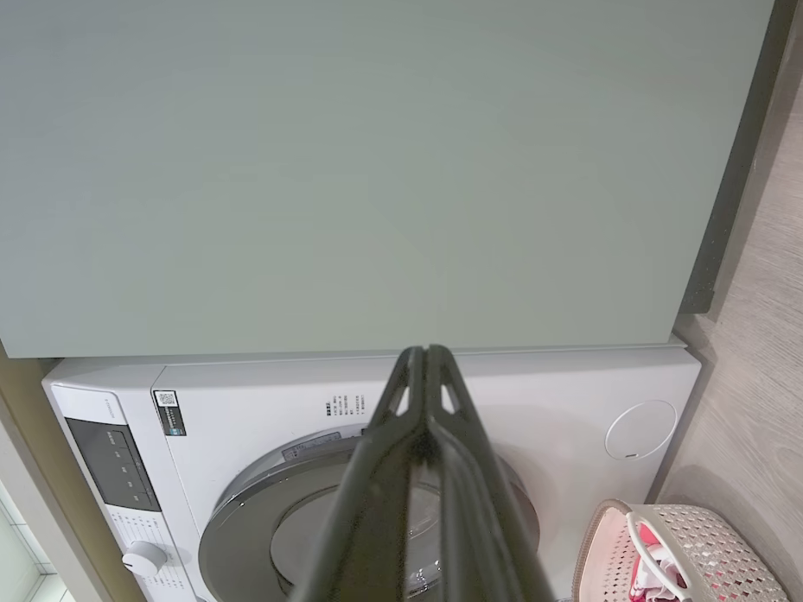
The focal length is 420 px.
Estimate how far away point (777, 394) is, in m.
0.512
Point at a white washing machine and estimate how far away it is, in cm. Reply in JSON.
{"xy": [213, 439], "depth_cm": 53.1}
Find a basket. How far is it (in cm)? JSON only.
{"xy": [729, 577], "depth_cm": 48.7}
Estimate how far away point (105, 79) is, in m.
0.363
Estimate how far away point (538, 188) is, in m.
0.461
